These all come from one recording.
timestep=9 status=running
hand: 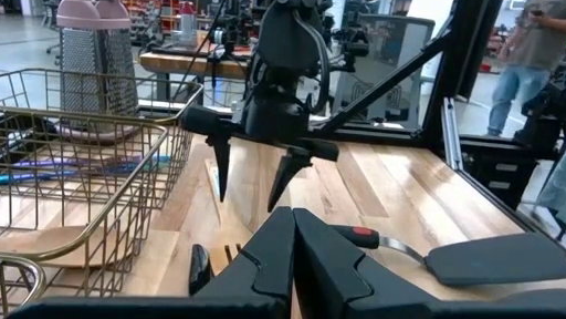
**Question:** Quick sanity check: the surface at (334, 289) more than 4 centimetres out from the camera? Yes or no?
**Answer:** yes

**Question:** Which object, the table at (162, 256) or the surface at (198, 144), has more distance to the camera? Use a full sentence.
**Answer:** Given the table at (162, 256) and the surface at (198, 144), the farther one from the lens is the surface at (198, 144).

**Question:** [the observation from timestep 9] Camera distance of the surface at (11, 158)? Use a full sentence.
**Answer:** The range from the camera to the surface at (11, 158) is 52.0 centimetres.

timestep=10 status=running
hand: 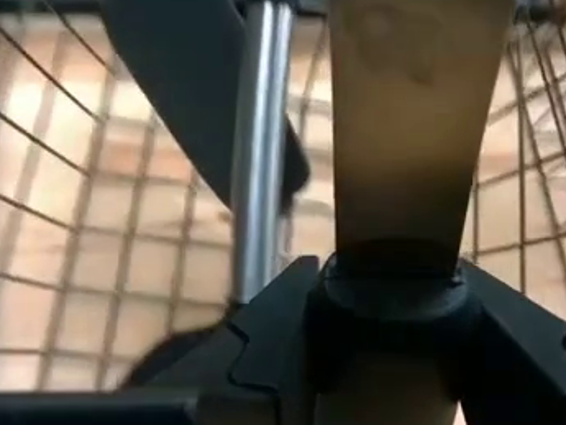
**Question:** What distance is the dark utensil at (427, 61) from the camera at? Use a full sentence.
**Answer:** Measured from the camera, the dark utensil at (427, 61) is 6.3 centimetres away.

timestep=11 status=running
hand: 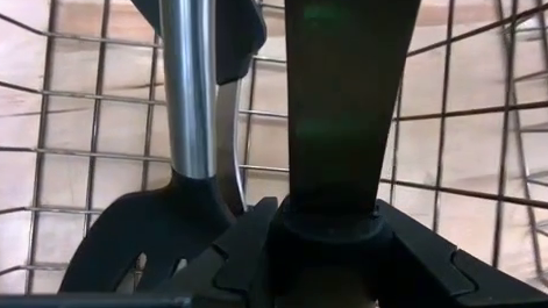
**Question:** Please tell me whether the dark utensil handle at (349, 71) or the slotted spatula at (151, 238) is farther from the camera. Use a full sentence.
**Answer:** Measured from the camera, the farther of the dark utensil handle at (349, 71) and the slotted spatula at (151, 238) is the slotted spatula.

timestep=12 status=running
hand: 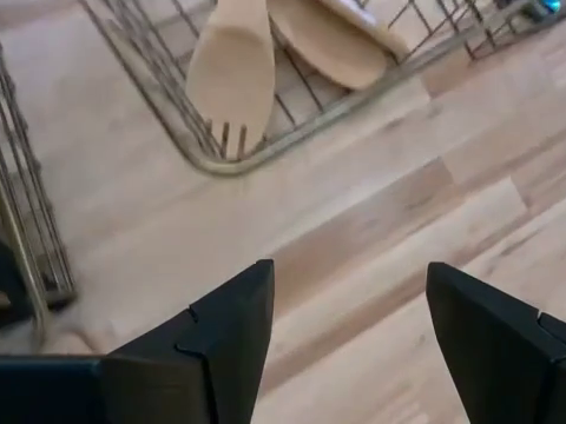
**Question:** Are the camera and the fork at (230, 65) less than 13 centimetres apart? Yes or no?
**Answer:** no

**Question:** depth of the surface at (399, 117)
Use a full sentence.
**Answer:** The camera is separated from the surface at (399, 117) by 31.3 centimetres.

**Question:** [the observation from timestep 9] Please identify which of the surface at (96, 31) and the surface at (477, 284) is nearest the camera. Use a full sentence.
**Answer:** Of the surface at (96, 31) and the surface at (477, 284), nearest the camera position is the surface at (477, 284).

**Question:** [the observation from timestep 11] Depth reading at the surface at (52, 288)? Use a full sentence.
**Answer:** The range from the camera to the surface at (52, 288) is 19.0 centimetres.

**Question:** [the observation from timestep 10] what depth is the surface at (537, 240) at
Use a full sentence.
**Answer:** The surface at (537, 240) sits 28.9 centimetres from the camera.

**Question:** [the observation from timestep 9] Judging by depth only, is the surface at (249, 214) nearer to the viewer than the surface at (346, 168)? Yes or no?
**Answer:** yes

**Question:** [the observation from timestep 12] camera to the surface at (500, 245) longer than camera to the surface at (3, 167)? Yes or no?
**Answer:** yes

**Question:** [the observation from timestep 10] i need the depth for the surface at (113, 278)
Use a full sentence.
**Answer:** The distance between the camera and the surface at (113, 278) comes out to 26.2 centimetres.

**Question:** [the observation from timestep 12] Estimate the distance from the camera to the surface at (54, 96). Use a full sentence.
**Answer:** The surface at (54, 96) is at a depth of 27.9 centimetres.

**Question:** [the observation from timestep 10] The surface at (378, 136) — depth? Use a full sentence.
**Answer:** Relative to the camera, the surface at (378, 136) sits at a depth of 7.1 centimetres.

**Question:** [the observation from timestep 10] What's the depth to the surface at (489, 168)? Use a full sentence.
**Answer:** The surface at (489, 168) appears at a camera distance of 29.7 centimetres.

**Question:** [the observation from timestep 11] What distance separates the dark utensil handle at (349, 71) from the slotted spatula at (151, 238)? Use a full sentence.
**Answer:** The straight-line distance between the dark utensil handle at (349, 71) and the slotted spatula at (151, 238) is 9.6 centimetres.

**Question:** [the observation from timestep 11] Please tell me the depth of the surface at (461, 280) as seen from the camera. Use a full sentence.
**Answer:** The z-distance from the camera to the surface at (461, 280) is 6.0 centimetres.

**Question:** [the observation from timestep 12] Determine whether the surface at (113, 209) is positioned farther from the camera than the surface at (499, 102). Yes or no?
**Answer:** no

